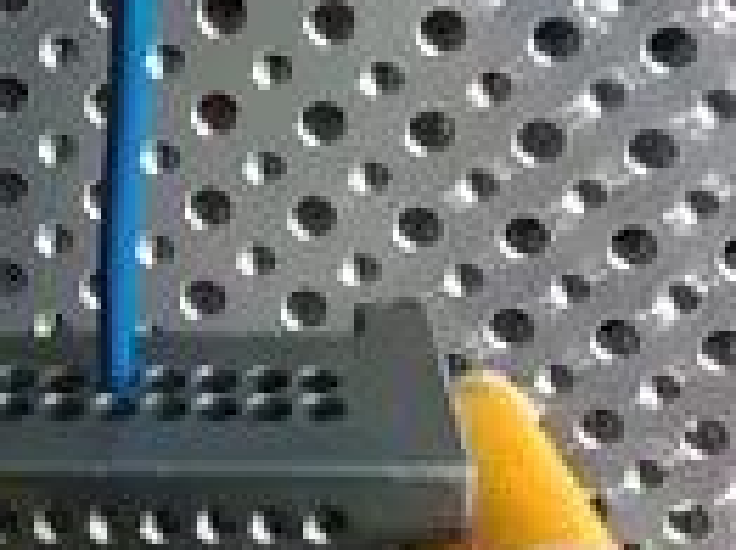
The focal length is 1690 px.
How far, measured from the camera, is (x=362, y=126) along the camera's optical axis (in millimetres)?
319

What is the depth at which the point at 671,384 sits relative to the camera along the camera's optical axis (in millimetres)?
347

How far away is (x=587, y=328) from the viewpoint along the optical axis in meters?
0.338

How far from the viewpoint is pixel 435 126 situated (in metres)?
0.322

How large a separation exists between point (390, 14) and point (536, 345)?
0.075 m

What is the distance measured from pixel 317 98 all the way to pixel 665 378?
92mm

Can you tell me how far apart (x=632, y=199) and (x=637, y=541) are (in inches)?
3.08

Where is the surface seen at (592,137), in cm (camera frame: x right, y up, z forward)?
(4.1, 2.6, 32.0)

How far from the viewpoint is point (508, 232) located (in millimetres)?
334

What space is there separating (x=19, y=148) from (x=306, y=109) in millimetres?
56

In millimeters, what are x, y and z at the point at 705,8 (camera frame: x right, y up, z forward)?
(59, 48, 309)

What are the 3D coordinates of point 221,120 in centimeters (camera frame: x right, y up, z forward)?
(-2.8, 3.0, 32.2)

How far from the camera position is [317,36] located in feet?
1.025

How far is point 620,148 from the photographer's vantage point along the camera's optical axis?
32.1cm

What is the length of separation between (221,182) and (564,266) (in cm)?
6.7

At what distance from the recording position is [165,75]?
12.42 inches

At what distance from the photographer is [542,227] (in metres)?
0.332

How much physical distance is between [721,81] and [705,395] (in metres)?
0.066
